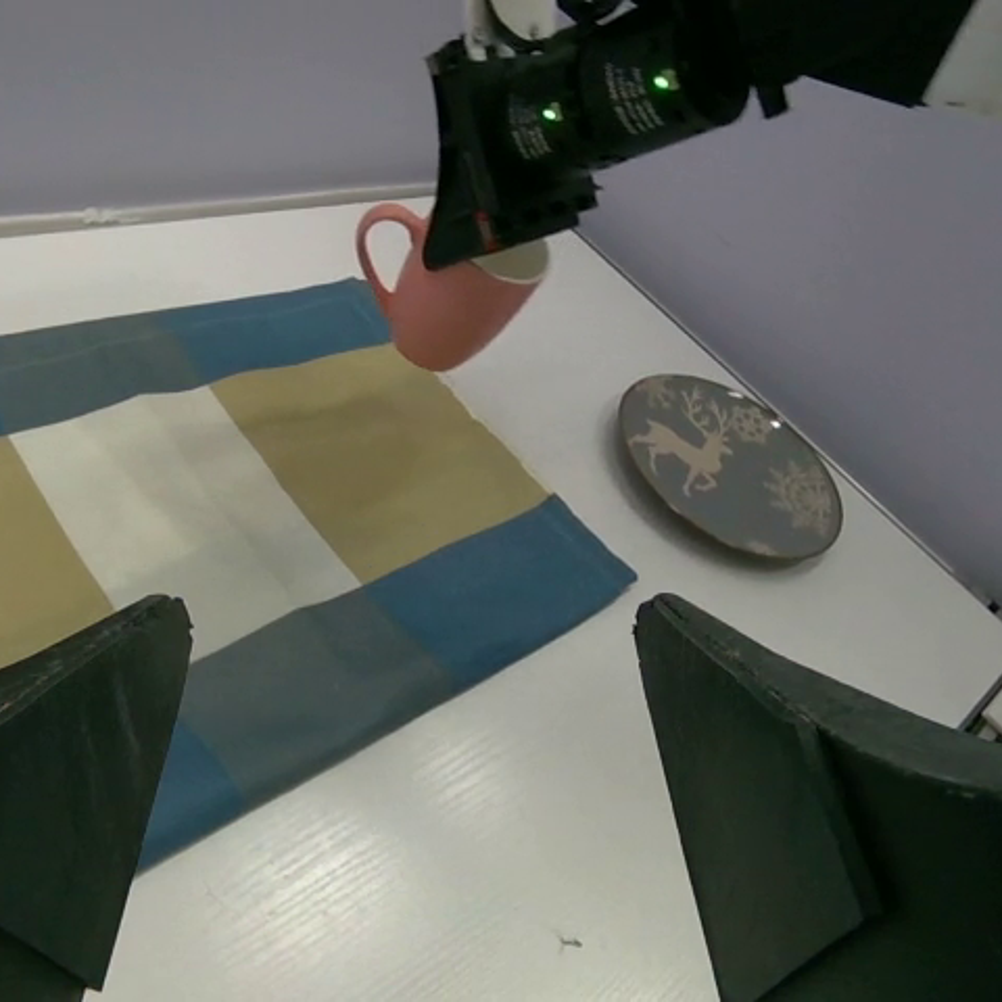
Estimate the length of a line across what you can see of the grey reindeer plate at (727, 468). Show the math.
Actual span ≈ 21.1 cm
Opposite edges: (626, 392), (832, 542)
Span in pixels = √((832 − 626)² + (542 − 392)²) = 255 px
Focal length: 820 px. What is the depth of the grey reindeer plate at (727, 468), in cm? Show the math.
Distance = focal length × actual span / span in pixels = 820 × 21.1 / 255 = 67.9 cm
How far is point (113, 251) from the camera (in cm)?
64.9
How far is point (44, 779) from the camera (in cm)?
9.6
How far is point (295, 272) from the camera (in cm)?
70.7
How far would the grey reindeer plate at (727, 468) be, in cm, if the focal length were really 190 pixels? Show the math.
Distance = focal length × actual span / span in pixels = 190 × 21.1 / 255 = 15.7 cm
